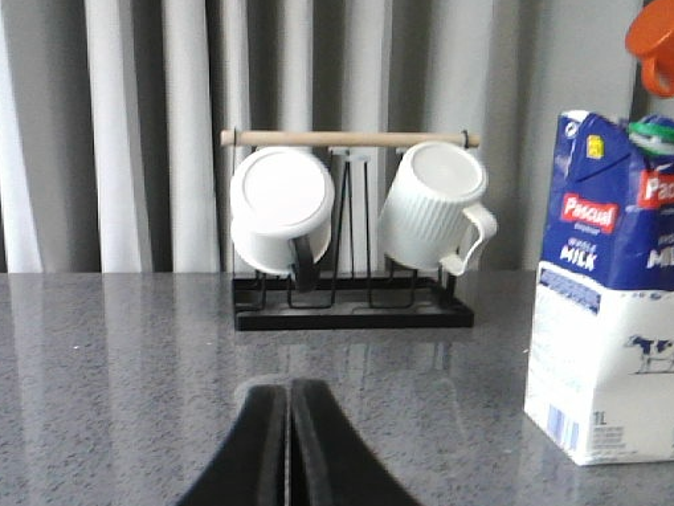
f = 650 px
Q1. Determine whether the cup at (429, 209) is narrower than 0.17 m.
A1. yes

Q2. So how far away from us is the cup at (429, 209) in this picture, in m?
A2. about 0.554 m

